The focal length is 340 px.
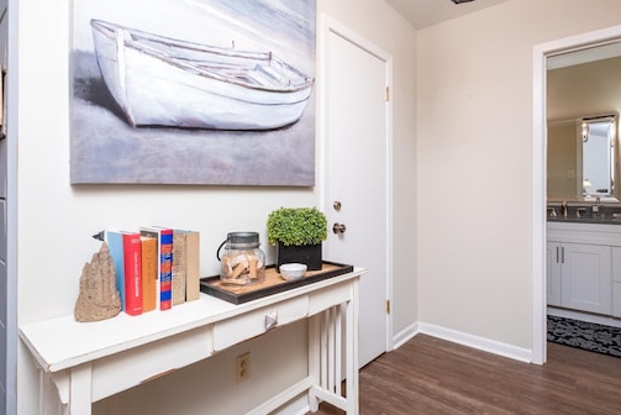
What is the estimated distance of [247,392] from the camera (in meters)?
1.61

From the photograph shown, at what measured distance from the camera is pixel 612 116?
3.16m

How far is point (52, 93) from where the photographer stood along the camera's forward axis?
1064mm

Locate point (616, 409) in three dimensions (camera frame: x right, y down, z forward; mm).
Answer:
(1642, 1079, 1755)

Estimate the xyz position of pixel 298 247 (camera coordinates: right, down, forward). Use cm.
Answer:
(-5, 17, 154)

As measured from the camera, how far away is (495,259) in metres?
2.44

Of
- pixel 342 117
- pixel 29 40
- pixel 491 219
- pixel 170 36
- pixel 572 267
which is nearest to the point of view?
pixel 29 40

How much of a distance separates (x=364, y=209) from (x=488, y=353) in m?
1.41

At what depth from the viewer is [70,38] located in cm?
107

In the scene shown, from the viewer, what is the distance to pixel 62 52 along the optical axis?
1072mm

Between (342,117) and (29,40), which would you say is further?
(342,117)

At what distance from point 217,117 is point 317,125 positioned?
66 cm

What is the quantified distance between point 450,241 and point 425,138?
0.87 meters

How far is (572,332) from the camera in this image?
2753 mm

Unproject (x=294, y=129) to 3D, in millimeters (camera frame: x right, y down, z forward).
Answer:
(-74, -398, 1733)

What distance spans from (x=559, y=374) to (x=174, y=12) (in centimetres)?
286

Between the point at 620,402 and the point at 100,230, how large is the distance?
266cm

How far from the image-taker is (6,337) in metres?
1.05

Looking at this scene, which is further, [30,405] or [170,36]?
[170,36]

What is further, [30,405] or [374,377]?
[374,377]

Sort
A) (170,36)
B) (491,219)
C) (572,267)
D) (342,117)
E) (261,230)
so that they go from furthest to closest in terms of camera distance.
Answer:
(572,267) > (491,219) > (342,117) > (261,230) > (170,36)

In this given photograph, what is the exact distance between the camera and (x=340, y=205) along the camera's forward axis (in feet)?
6.85

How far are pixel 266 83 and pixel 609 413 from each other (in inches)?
95.6
